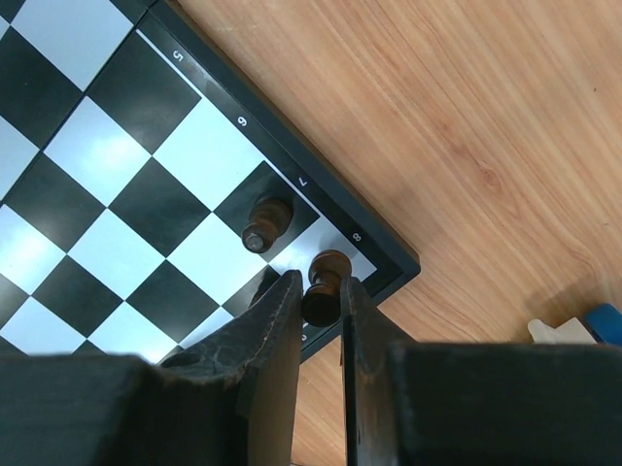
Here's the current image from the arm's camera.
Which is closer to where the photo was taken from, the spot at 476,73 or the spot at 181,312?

the spot at 476,73

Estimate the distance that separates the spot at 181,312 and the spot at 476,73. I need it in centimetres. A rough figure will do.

16 cm

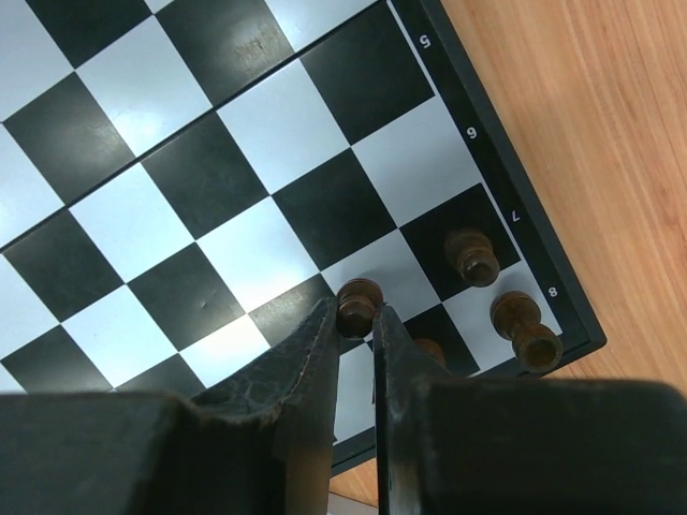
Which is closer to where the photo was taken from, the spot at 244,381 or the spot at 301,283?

the spot at 244,381

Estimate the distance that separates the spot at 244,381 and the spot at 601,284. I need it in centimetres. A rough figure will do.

15 cm

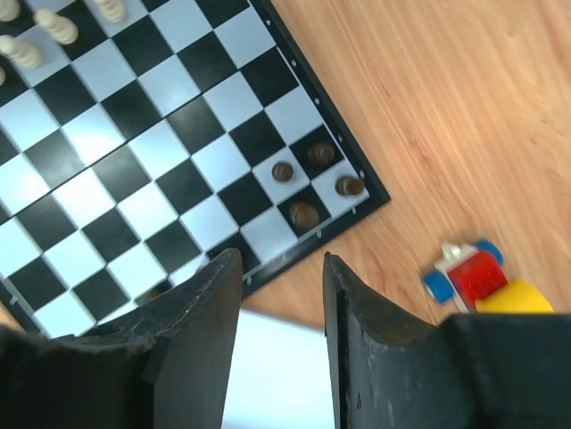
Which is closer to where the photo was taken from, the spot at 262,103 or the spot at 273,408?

the spot at 262,103

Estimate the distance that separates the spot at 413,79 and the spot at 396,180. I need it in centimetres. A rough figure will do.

8 cm

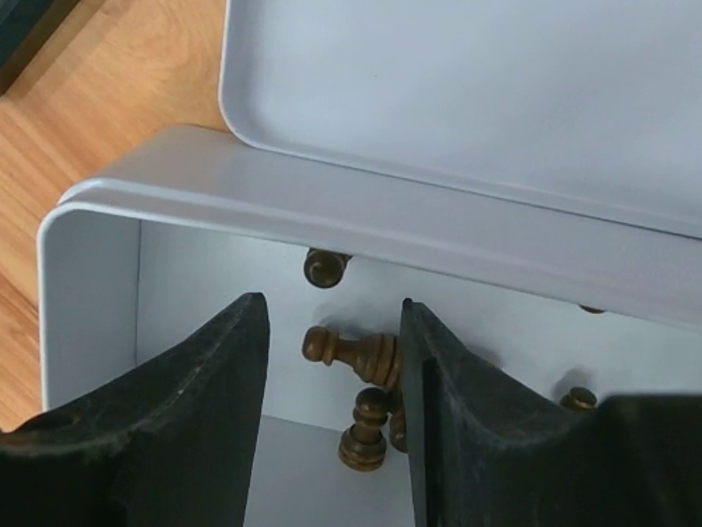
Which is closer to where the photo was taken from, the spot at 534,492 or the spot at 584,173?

the spot at 534,492

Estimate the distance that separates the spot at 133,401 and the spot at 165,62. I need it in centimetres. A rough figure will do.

12 cm

